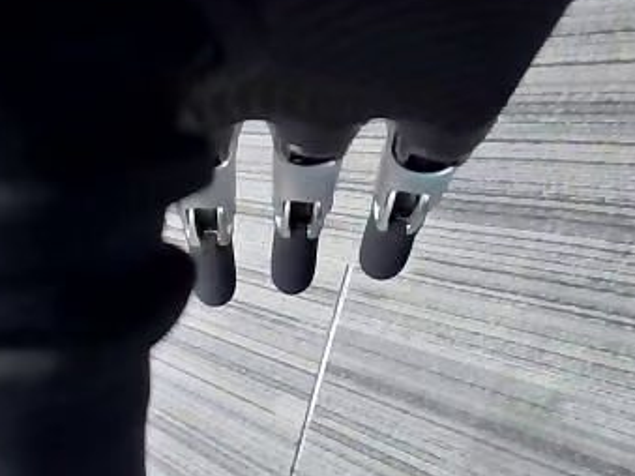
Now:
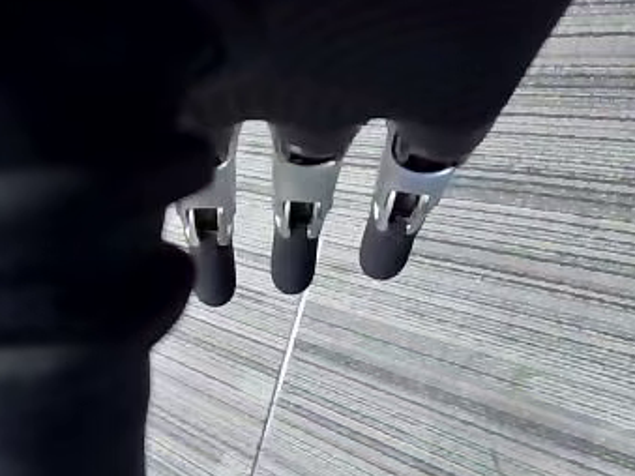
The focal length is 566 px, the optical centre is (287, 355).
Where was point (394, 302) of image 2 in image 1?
[424, 327]
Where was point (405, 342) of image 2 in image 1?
[436, 366]
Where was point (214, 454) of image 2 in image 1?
[248, 475]
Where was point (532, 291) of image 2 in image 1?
[565, 317]
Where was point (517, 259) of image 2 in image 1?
[549, 285]
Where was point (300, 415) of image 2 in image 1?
[332, 438]
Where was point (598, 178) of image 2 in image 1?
[629, 204]
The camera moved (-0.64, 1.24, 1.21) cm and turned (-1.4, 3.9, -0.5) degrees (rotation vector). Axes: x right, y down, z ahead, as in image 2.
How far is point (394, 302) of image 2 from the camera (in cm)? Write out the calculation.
Same point in image 1: (424, 327)
Lens distortion: small
Without the rotation = (424, 327) rotated by (1.4, -3.9, 0.5) degrees = (384, 315)
Shift in y = 315 − 302 = 13 px
Pixels from centre = 315 − 355 = -40 px
Depth = (focal length × move down − pixels from centre × move ahead) ÷ shift = (566 × 1.24 − (-40) × 1.21) ÷ 13 = (701.84 − (-48.4)) ÷ 13 = 750.24 ÷ 13 = 57.7 cm
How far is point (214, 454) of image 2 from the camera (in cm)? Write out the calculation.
Same point in image 1: (248, 475)
Lens distortion: small
Without the rotation = (248, 475) rotated by (1.4, -3.9, 0.5) degrees = (208, 461)
Shift in y = 461 − 454 = 7 px, too small to triangulate
Depth by eye ≈ 73.9 cm
